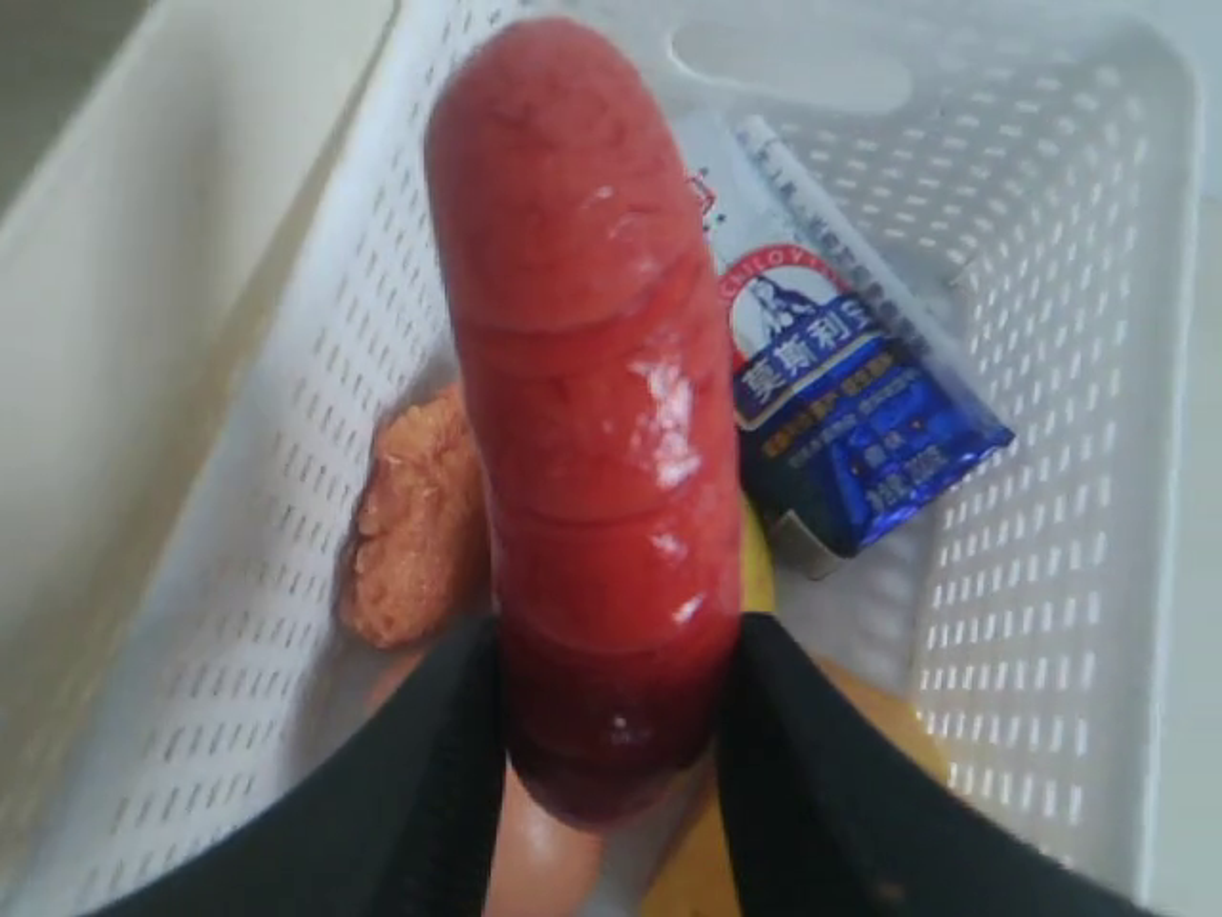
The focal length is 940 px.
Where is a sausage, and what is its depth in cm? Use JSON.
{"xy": [594, 423], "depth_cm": 8.4}
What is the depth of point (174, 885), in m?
0.06
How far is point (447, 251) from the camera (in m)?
0.09
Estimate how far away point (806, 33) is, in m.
0.20
